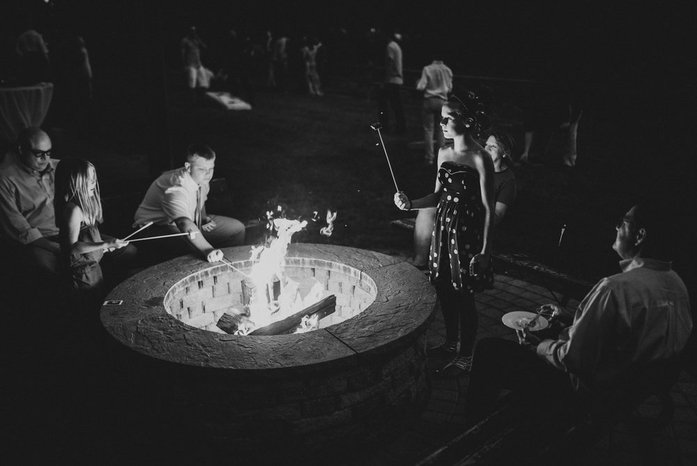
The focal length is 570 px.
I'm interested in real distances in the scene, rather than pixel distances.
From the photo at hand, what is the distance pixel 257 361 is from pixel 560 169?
984 centimetres

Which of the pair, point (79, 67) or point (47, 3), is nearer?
point (79, 67)

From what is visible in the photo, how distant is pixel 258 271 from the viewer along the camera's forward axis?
4852mm

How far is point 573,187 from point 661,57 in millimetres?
12595

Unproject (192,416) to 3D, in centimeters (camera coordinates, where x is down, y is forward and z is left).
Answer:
(111, 342, 95)

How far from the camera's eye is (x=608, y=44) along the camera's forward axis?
20.7 meters

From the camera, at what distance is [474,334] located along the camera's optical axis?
448 cm

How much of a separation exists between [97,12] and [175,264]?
29692 mm

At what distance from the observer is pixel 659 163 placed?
40.8 ft

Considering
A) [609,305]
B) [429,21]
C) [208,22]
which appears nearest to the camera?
[609,305]

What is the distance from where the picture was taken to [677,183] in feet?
36.4

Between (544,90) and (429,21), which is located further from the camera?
(429,21)

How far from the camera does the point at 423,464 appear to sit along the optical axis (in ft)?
8.84

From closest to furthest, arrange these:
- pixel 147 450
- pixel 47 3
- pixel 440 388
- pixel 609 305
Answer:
pixel 609 305 < pixel 147 450 < pixel 440 388 < pixel 47 3

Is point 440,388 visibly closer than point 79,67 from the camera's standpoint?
Yes

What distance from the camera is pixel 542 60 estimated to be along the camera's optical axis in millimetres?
23891

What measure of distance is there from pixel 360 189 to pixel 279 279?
521 centimetres

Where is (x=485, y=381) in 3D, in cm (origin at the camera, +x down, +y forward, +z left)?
(90, 345, -84)

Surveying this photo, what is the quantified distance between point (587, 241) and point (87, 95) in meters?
11.3

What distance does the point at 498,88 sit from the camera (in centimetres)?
2039

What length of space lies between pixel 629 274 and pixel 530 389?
0.93 meters

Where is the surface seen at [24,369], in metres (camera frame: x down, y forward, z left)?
(1.10, 4.55, 2.61)

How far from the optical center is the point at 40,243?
204 inches
